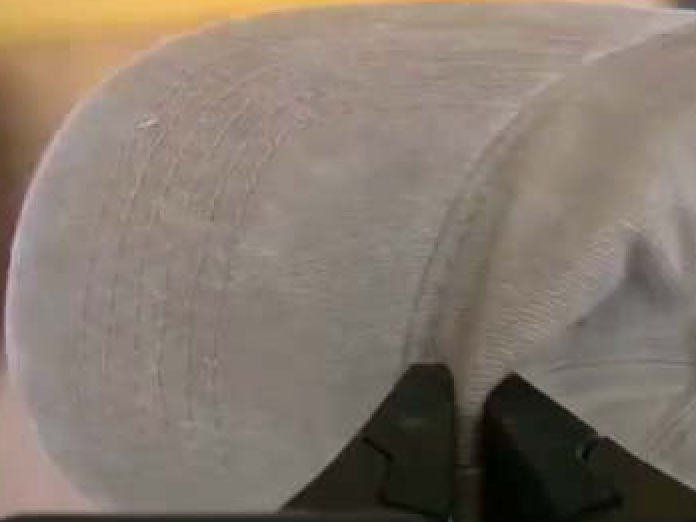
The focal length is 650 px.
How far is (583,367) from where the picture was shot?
0.345ft

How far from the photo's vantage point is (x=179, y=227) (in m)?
0.12

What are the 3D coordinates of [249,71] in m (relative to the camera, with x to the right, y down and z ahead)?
(-0.018, -0.036, 0.123)

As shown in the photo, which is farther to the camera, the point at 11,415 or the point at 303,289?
the point at 11,415

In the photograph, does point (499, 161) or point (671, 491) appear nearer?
point (671, 491)

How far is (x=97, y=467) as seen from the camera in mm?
133

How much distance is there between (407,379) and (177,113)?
0.214 feet

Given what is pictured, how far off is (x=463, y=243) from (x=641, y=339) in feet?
0.12

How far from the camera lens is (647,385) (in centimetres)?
11.3

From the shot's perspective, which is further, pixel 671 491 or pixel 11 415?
pixel 11 415

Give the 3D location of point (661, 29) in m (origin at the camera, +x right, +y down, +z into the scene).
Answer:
(0.058, -0.043, 0.117)

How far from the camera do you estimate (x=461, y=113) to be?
0.11 metres

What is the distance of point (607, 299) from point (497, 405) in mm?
30

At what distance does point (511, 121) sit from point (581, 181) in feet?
0.06

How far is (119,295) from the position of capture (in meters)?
0.12

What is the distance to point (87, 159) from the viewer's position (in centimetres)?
12.4

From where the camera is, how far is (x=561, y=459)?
0.07 metres

